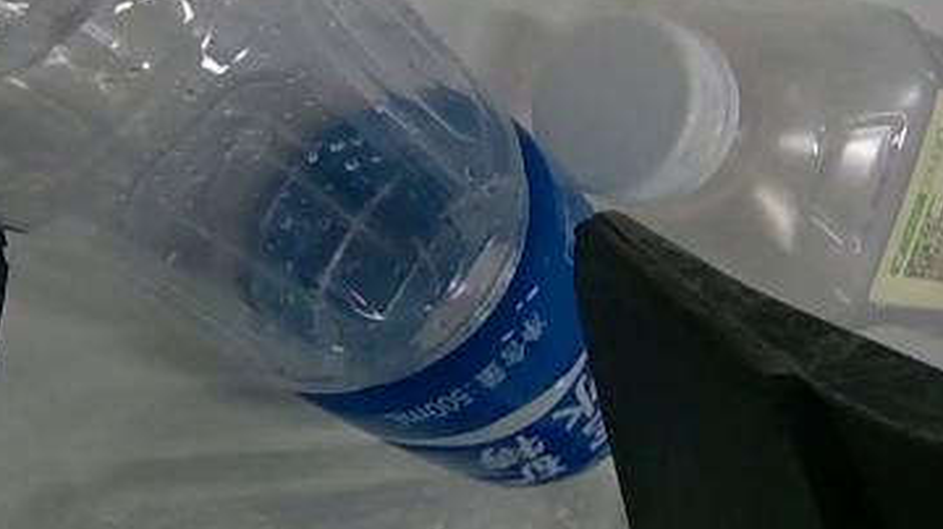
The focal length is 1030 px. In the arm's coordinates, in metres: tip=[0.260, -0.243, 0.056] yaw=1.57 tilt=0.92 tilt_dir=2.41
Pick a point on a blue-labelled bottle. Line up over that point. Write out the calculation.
Blue-labelled bottle: pixel (108, 19)
Spot straight below the gripper: (121, 164)
Error right in the image ~ -0.001 m
Error up in the image ~ 0.026 m
Image right, in the arm's axes = (cos(yaw), sin(yaw)) = (cos(1.57), sin(1.57)) = (0.001, 1.000)
Image up, in the arm's axes = (-sin(yaw), cos(yaw)) = (-1.000, 0.001)
Move = error right * image right + error up * image up = -0.001 * (0.001, 1.000) + 0.026 * (-1.000, 0.001) = (-0.026, -0.001) m
Target = tip + move = (0.260, -0.243) + (-0.026, -0.001) = (0.234, -0.244) m
Length of the move = sqrt((-0.026)**2 + (-0.001)**2) = 0.026 m
Lined up to begin with (within 0.02 m)? 0.026 >= 0.02, so no
